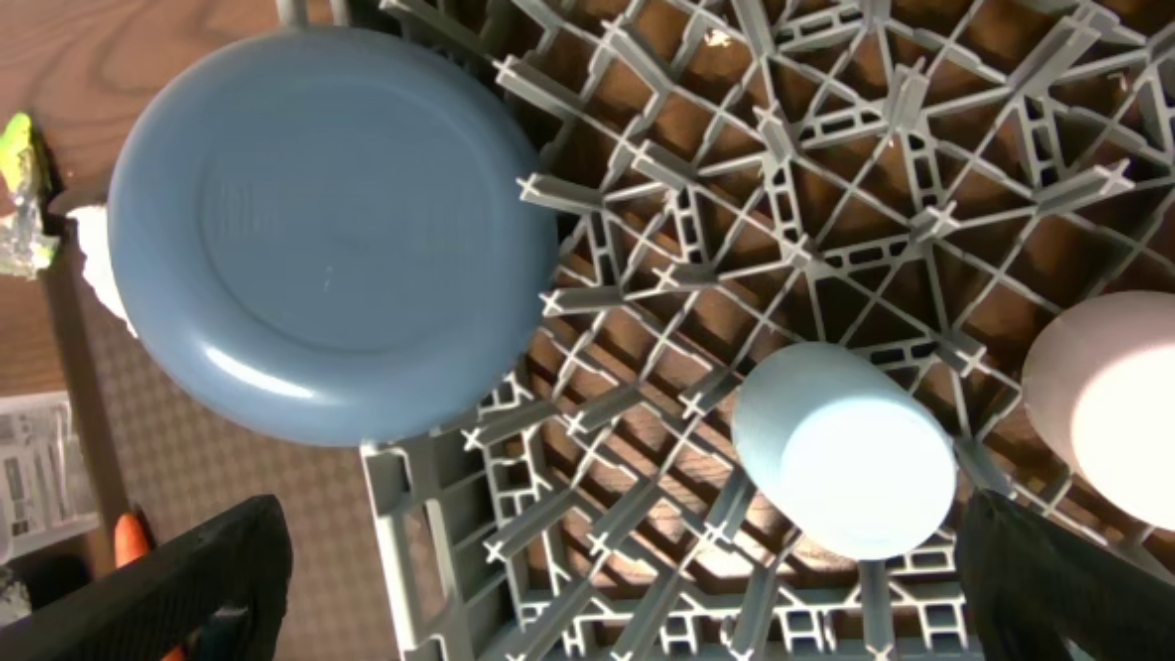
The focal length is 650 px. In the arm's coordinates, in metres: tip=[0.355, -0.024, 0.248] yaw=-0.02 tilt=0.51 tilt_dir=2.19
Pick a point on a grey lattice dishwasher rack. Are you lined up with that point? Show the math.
Grey lattice dishwasher rack: pixel (1100, 149)
Spot straight below the gripper: (765, 393)
Error right in the picture ≈ 0.134 m
Error up in the picture ≈ 0.103 m
Picture right, in the arm's axes = (cos(yaw), sin(yaw)) = (cos(-0.02), sin(-0.02)) = (1.000, -0.020)
Picture up, in the arm's axes = (-sin(yaw), cos(yaw)) = (0.020, 1.000)
Move = error right · picture right + error up · picture up = 0.134 · (1.000, -0.020) + 0.103 · (0.020, 1.000) = (0.136, 0.100) m
Target = tip + move = (0.355, -0.024) + (0.136, 0.100) = (0.491, 0.076) m
Length of the move = √(0.136² + 0.100²) = 0.169 m
Lined up (within 0.02 m)? 0.169 ≥ 0.02, so no
